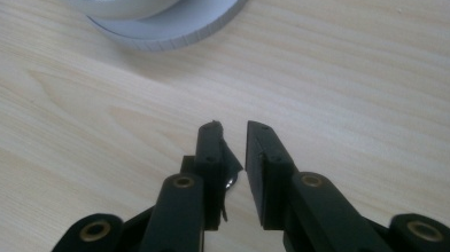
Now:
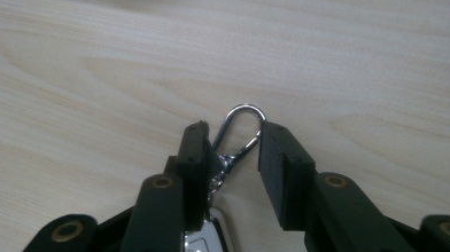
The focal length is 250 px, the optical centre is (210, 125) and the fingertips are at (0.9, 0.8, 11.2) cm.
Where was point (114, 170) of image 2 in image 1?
[117, 195]
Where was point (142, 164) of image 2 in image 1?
[141, 193]
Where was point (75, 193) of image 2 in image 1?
[80, 210]
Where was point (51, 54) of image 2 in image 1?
[84, 99]
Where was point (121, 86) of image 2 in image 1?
[134, 131]
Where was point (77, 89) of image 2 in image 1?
[99, 128]
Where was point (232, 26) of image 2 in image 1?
[221, 103]
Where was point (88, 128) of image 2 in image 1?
[102, 160]
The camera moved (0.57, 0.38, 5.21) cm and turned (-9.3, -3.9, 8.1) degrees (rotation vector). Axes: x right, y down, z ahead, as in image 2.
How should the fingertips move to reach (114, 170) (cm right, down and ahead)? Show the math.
Same point in image 1: (117, 195)
Lens distortion: small
With the camera's turn undone = (117, 195) rotated by (9.3, 3.9, -8.1) degrees = (146, 162)
Disparity in x = 146 - 114 = 32 px
Pixels from centre = 146 - 210 = -64 px
Depth = (focal length * move right - pixels from centre * move ahead) / disparity = (250 * 0.57 - (-64) * 5.21) / 32 = (142.5 - (-333.44)) / 32 = 475.94 / 32 = 14.9 cm
Right of the camera = (x - centre x) * depth / focal length = (114 - 210) * 14.9 / 250 = -5.7 cm
Down from the camera = (y - centre y) * depth / focal length = (170 - 125) * 14.9 / 250 = 2.7 cm
Offset = (right, down, depth) - fingertips = (-5.7, 2.7, 14.9) - (0.9, 0.8, 11.2) = (-6.6, 1.9, 3.7) cm
Is that point where the fingertips would close? no
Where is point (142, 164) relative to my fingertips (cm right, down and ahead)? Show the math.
Same point in image 1: (141, 193)
Lens distortion: small
With the camera's turn undone = (141, 193) rotated by (9.3, 3.9, -8.1) degrees = (168, 158)
Disparity in x = 168 - 142 = 26 px
Pixels from centre = 168 - 210 = -42 px
Depth = (focal length * move right - pixels from centre * move ahead) / disparity = (250 * 0.57 - (-42) * 5.21) / 26 = (142.5 - (-218.82)) / 26 = 361.32 / 26 = 13.9 cm
Right of the camera = (x - centre x) * depth / focal length = (142 - 210) * 13.9 / 250 = -3.8 cm
Down from the camera = (y - centre y) * depth / focal length = (164 - 125) * 13.9 / 250 = 2.2 cm
Offset = (right, down, depth) - fingertips = (-3.8, 2.2, 13.9) - (0.9, 0.8, 11.2) = (-4.7, 1.4, 2.7) cm
Is that point where the fingertips would close? no
